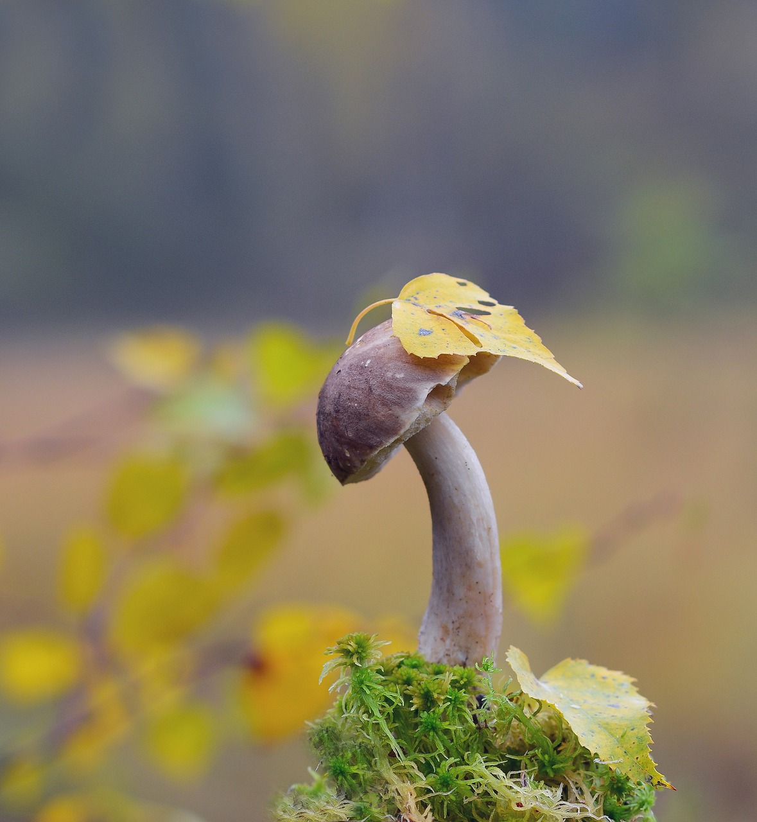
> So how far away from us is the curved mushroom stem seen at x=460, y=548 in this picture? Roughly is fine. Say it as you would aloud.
Twenty-four centimetres.
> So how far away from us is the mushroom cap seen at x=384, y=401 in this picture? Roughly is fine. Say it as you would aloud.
Twenty-one centimetres.
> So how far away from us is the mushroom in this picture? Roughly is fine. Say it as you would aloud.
Twenty-three centimetres.
